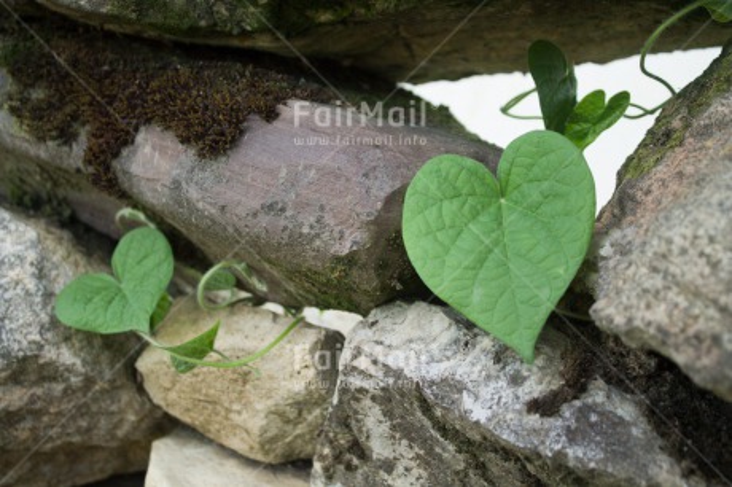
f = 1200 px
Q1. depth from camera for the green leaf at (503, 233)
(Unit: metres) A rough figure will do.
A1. 0.54 m

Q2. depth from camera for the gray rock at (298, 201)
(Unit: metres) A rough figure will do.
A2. 0.60 m

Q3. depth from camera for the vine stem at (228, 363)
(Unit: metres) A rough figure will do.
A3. 0.62 m

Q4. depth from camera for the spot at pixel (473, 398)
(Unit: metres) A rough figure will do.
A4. 0.55 m

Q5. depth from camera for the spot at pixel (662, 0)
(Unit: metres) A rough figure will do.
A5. 0.64 m

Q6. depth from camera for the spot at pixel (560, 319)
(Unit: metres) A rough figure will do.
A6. 0.57 m

